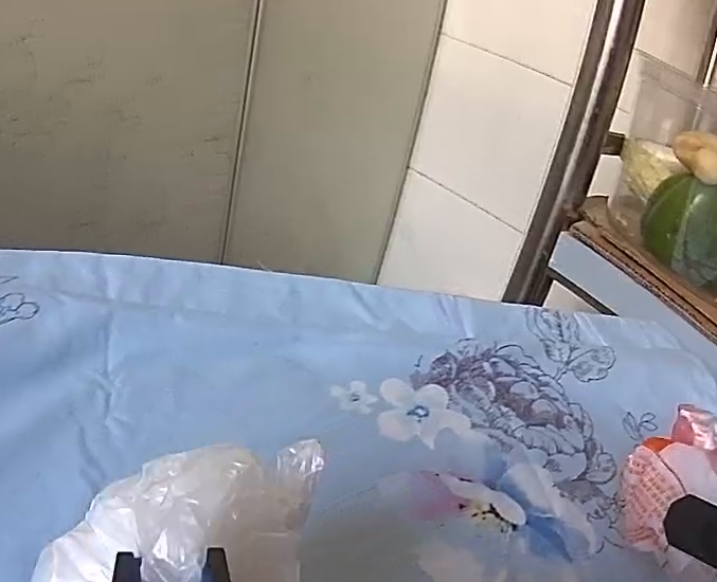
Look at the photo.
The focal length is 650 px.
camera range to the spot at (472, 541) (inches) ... 10.0
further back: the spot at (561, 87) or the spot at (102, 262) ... spot at (561, 87)
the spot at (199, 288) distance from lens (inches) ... 13.2
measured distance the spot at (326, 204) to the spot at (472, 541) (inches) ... 33.6
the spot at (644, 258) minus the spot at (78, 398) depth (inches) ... 10.0
